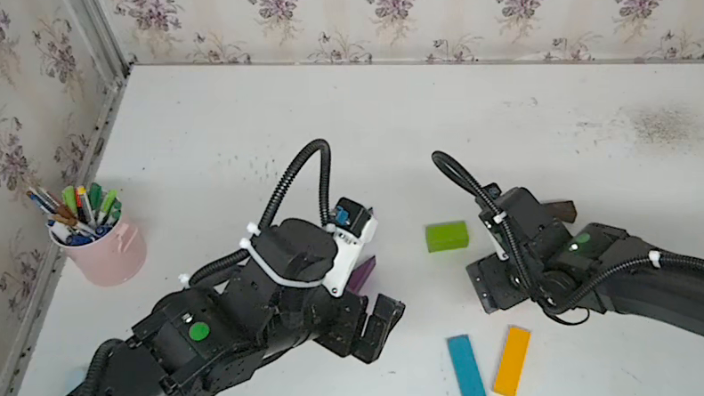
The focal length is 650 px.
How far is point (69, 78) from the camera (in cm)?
110.8
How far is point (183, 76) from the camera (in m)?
1.224
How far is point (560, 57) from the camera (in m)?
1.270
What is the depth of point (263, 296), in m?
0.537
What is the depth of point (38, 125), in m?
1.003
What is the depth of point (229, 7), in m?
1.169
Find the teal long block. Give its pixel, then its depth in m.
(461, 351), 0.873 m
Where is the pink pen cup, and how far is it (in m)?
(116, 257), 0.881 m
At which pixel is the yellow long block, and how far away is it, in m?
(511, 364), 0.875 m
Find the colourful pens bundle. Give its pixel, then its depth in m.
(86, 214), 0.901 m
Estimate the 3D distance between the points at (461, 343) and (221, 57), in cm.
71.0
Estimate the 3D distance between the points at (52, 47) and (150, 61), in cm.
20.5
